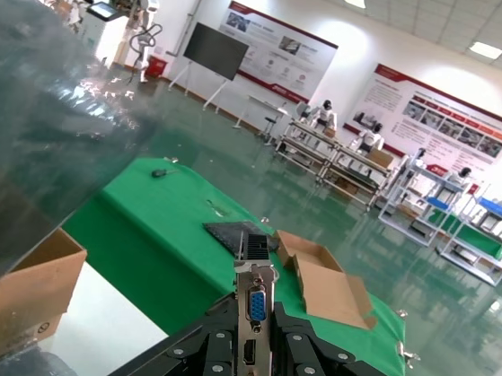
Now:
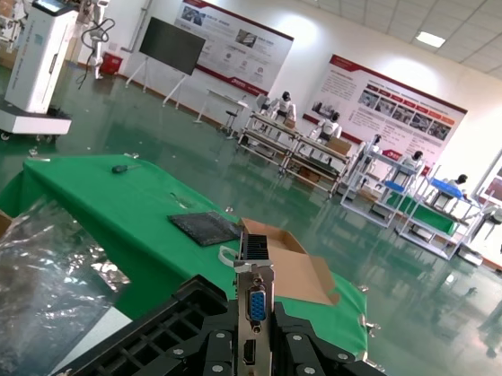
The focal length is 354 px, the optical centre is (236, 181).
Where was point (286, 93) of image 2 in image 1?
[327, 102]
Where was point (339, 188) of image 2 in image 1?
[377, 201]
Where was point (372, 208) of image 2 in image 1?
[412, 225]
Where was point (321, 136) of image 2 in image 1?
[361, 147]
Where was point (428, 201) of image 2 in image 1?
[475, 221]
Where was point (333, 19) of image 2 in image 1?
[381, 27]
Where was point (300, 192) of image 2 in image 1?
[336, 203]
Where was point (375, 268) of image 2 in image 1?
[412, 288]
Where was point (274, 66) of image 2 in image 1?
[316, 74]
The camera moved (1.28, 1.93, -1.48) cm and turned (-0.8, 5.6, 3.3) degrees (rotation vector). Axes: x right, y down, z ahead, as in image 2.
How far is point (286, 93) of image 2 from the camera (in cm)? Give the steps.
In image 1: (327, 102)
Lens distortion: small
Without the rotation = (327, 102) rotated by (0.8, -5.6, -3.3) degrees = (286, 94)
Parallax in y = 94 - 93 = 1 px, too small to triangulate
Estimated depth ≈ 744.5 cm
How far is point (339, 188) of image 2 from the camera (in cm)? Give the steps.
In image 1: (377, 201)
Lens distortion: small
Without the rotation = (377, 201) rotated by (0.8, -5.6, -3.3) degrees = (339, 189)
Parallax in y = 189 - 188 = 1 px, too small to triangulate
Estimated depth ≈ 713.7 cm
